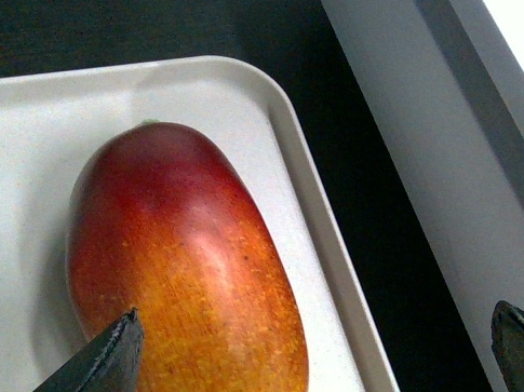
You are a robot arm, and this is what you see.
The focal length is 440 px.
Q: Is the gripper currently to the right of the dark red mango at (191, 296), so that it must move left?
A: yes
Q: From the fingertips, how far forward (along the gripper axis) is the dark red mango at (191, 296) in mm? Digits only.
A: 9
